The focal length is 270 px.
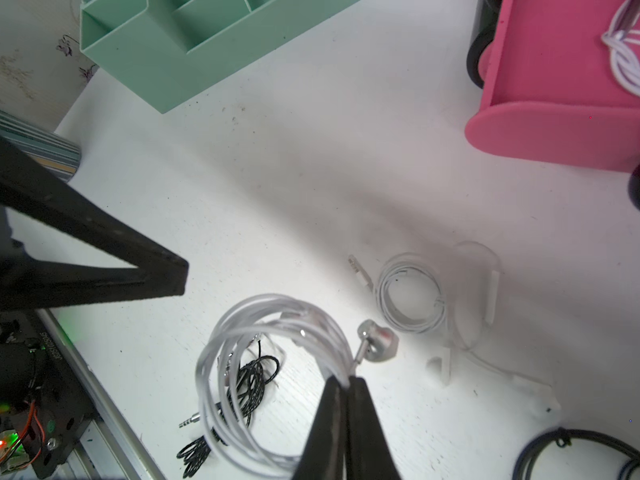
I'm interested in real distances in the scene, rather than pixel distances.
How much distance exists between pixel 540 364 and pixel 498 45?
0.182 meters

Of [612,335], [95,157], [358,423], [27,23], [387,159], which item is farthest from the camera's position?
[27,23]

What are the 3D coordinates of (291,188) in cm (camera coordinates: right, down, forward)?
(-2.7, -4.7, 26.6)

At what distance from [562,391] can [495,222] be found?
0.111m

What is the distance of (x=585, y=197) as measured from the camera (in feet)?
0.594

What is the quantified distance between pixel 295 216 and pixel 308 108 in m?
0.112

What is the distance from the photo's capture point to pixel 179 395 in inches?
9.99

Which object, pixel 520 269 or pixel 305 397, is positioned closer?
pixel 520 269

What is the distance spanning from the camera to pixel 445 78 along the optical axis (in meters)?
0.239

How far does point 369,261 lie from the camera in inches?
8.80

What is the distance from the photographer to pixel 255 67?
325mm

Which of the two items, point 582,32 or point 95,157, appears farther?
point 95,157

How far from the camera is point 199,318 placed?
10.47 inches

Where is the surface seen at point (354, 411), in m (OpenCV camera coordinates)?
(0.010, 0.045, 0.076)

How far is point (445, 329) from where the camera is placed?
0.193 meters

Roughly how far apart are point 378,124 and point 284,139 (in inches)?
3.85

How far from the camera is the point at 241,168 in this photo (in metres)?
0.293

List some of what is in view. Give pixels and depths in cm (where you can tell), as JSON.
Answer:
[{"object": "pink drawer", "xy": [556, 133], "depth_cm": 12.3}, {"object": "white earphones", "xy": [274, 305]}]
